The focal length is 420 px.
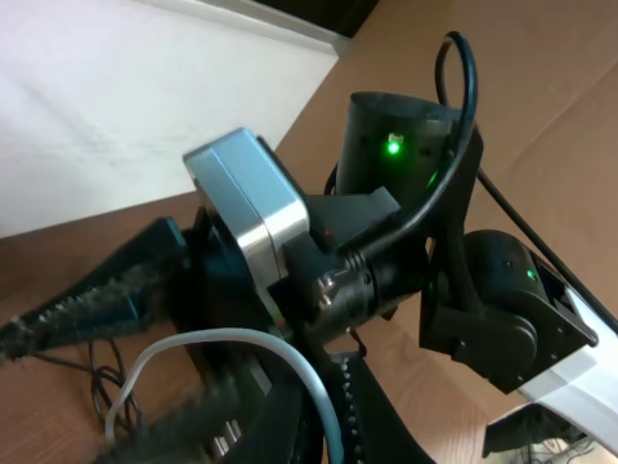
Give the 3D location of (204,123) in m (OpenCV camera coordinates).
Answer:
(-0.175, -0.183, 0.709)

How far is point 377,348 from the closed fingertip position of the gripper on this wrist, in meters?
0.832

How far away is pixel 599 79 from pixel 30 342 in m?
0.858

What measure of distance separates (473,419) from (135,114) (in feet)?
2.953

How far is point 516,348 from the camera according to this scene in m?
0.202

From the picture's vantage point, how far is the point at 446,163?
193mm

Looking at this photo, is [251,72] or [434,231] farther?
[251,72]

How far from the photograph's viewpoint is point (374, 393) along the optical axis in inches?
2.88

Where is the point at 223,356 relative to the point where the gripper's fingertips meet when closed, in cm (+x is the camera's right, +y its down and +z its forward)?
(-4.0, 2.0, 8.6)

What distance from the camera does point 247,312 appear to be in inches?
6.81

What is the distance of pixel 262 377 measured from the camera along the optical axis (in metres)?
0.161

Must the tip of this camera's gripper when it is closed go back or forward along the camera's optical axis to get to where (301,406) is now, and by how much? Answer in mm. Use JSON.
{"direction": "back", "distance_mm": 24}

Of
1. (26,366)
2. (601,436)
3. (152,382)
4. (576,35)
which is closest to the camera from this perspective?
(601,436)

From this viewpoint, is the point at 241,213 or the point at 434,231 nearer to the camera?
the point at 241,213

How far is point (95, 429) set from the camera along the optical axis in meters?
0.474

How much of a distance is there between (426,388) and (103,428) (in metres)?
0.649

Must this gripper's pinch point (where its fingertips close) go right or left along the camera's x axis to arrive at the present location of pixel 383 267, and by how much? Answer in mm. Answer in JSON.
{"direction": "right", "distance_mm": 34}

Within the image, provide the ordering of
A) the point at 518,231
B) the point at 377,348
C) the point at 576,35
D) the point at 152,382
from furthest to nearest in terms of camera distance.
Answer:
1. the point at 377,348
2. the point at 518,231
3. the point at 576,35
4. the point at 152,382

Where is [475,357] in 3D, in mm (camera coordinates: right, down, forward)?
(86, 65, 211)

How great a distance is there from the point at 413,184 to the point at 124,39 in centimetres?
41.1

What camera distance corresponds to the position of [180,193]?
841 mm

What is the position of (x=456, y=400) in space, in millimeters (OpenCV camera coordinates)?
(334, 380, 928)

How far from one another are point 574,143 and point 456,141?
694mm

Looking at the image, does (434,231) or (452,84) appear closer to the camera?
(434,231)

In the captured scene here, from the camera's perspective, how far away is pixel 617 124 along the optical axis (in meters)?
0.696

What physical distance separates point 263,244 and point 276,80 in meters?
0.692

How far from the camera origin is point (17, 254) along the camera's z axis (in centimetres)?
56.1
